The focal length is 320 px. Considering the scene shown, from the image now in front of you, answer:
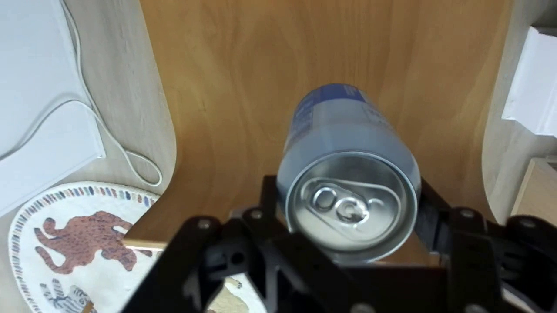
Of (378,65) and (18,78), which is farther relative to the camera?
(18,78)

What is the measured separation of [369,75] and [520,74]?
2.647ft

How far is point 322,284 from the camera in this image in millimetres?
78

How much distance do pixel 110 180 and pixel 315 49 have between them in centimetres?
103.4

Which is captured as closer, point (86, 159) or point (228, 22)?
point (228, 22)

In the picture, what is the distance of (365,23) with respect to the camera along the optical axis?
304 millimetres

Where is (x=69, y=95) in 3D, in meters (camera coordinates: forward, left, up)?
(0.953, 0.631, 0.184)

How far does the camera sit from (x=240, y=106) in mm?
365

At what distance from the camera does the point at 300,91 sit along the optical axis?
13.62 inches

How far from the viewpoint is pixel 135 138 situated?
3.391 feet

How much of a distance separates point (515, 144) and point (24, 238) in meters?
1.816

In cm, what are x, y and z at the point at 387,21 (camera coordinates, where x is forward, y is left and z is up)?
(29.9, -10.0, 12.7)

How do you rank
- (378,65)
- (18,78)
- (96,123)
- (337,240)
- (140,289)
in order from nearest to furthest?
1. (140,289)
2. (337,240)
3. (378,65)
4. (18,78)
5. (96,123)

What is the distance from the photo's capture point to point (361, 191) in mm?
143

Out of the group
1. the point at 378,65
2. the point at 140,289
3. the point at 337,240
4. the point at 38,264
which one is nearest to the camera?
the point at 140,289

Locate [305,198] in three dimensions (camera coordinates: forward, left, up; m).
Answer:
(0.145, -0.011, -0.019)

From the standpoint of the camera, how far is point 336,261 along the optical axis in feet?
0.502

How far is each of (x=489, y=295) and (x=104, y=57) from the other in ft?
3.523

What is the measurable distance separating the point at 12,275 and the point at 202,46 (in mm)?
1663

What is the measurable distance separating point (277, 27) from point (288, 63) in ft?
0.123

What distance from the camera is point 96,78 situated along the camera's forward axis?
965 mm

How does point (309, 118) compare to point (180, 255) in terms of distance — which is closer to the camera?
point (180, 255)

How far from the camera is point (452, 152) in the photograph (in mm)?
348
